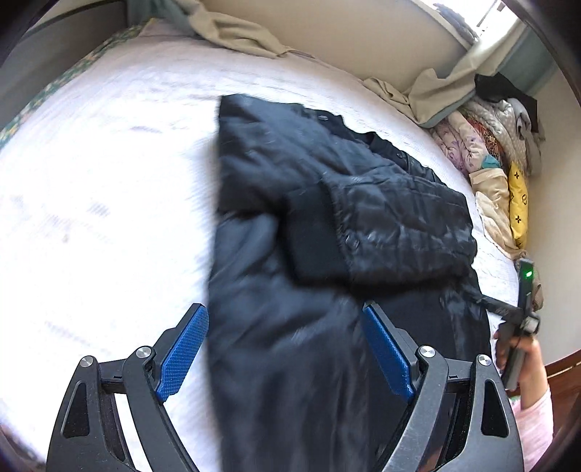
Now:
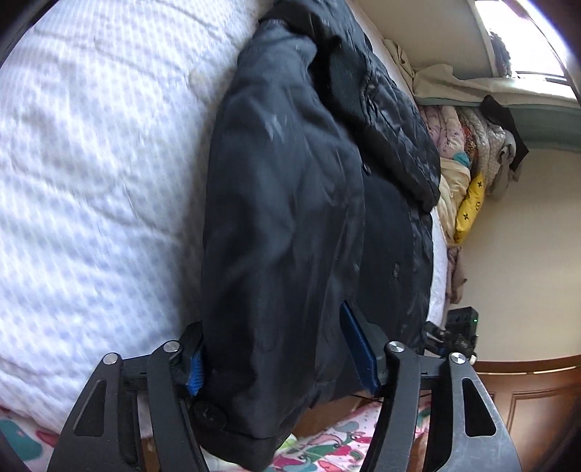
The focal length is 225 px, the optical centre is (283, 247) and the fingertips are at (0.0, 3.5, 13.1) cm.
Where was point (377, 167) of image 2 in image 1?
[386, 291]
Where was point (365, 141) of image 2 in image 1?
[358, 284]
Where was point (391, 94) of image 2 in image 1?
[375, 202]
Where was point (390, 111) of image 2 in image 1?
[379, 225]
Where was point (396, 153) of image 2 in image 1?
[400, 266]
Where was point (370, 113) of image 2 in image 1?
[353, 253]
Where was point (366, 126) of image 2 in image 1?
[350, 276]
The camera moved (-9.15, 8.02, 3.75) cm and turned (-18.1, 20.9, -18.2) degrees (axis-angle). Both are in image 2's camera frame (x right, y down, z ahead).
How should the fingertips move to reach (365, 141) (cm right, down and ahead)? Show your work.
Same point in image 1: (358, 284)
Lens distortion: too large to triangulate
Estimated depth ≈ 19.4 cm
Right of the camera ≈ 8.1 cm
Down from the camera ≈ -10.4 cm
Offset = (right, down, depth) − fingertips = (8.1, -10.4, 19.4) − (0.0, 3.5, 13.1) = (8.1, -13.9, 6.3) cm
Between the fingers? no
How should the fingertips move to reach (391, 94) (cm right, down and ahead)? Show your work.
Same point in image 1: (375, 202)
Lens distortion: too large to triangulate
Estimated depth ≈ 20.6 cm
Right of the camera ≈ 13.2 cm
Down from the camera ≈ -18.8 cm
Offset = (right, down, depth) − fingertips = (13.2, -18.8, 20.6) − (0.0, 3.5, 13.1) = (13.2, -22.3, 7.5) cm
Between the fingers? no
